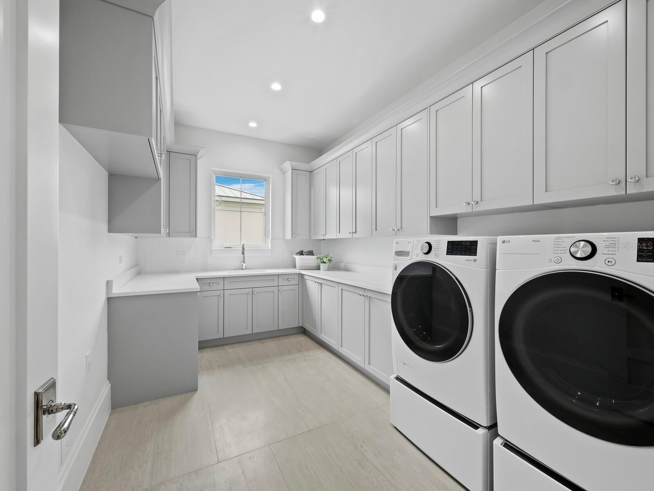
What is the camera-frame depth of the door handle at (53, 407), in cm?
58.7
